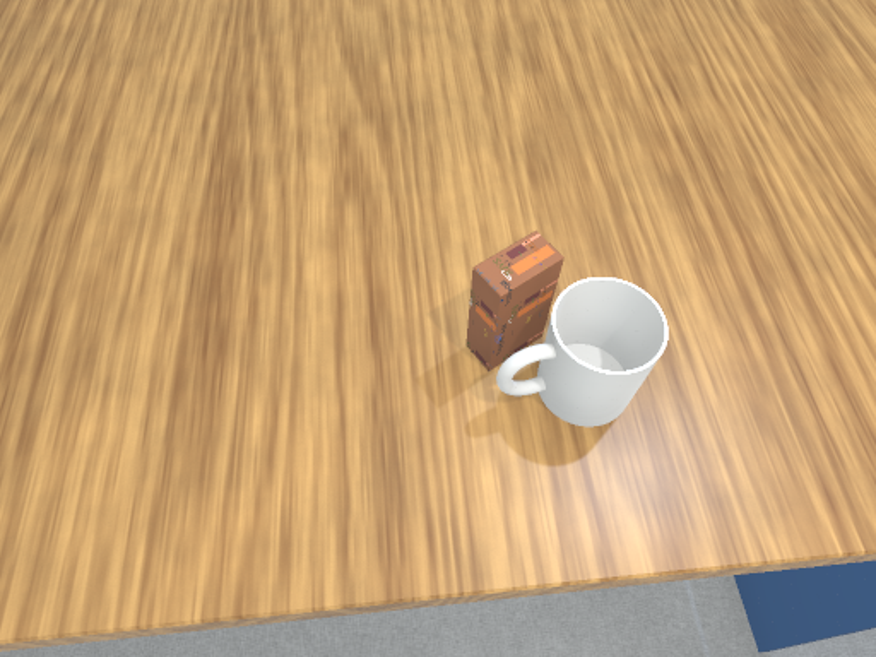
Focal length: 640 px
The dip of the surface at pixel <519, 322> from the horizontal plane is 90 deg.
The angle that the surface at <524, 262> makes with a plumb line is 90 deg.
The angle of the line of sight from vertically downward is 32 deg.
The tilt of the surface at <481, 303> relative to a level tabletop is 90 deg.
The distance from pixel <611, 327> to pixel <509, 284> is 10.2 centimeters.
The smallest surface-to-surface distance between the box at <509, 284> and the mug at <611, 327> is 1.1 centimeters.
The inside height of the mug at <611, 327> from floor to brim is 7.7 centimeters.
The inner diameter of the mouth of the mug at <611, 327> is 6.6 centimeters.
